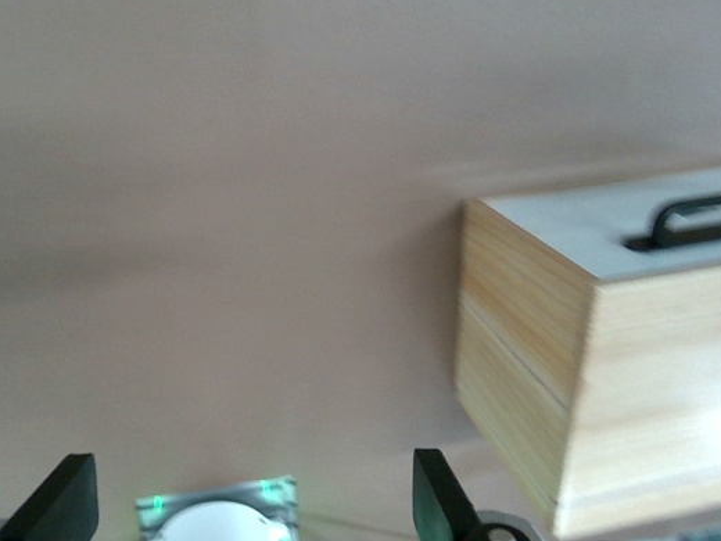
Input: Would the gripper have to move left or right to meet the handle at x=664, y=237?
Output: right
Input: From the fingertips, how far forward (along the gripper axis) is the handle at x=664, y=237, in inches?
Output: 10.0in
